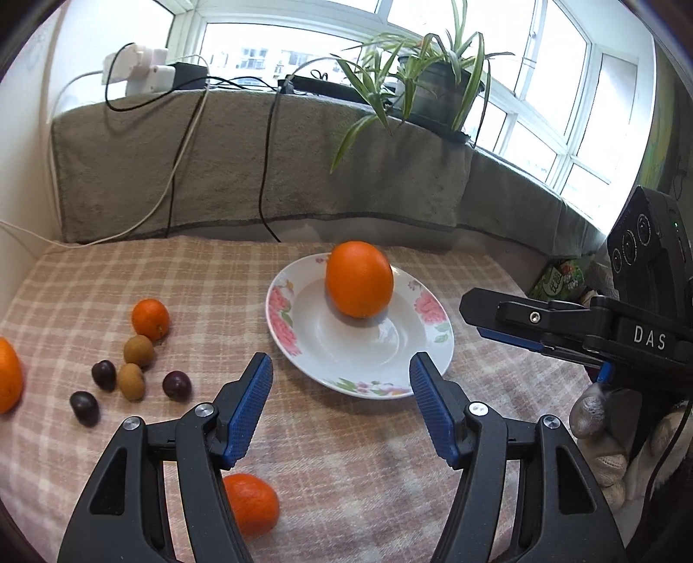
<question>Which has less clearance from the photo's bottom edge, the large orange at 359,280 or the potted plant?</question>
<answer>the large orange</answer>
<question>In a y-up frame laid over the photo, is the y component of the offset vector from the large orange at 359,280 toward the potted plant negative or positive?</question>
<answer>positive</answer>
